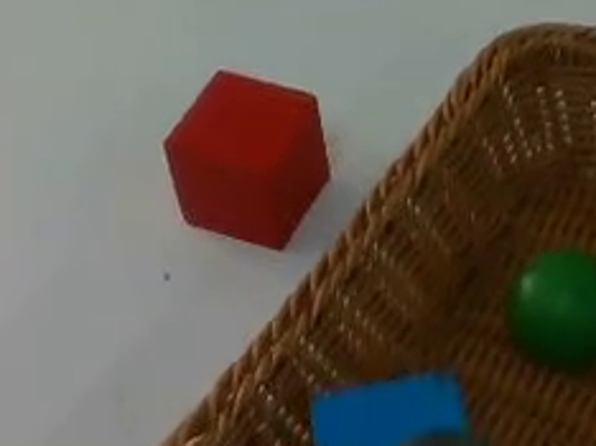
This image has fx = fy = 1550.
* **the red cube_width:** 7.2 cm
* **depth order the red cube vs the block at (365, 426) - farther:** the red cube
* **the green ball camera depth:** 55.6 cm
